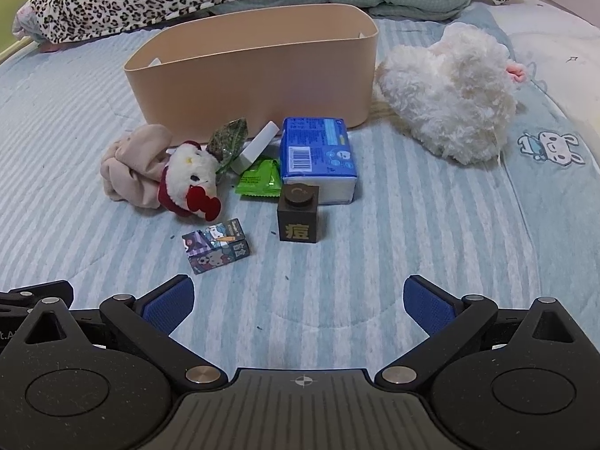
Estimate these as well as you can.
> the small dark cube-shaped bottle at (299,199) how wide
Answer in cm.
Approximately 3.2 cm.
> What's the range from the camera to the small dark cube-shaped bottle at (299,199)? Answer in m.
Close to 0.267 m.
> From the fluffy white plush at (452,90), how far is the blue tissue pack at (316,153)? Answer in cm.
Approximately 15.9 cm.
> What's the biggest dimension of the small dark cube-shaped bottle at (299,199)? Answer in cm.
About 5.1 cm, I think.
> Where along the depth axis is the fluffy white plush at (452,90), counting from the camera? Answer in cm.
It's about 31.0 cm away.
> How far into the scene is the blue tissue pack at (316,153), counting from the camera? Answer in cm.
Looks like 31.3 cm.
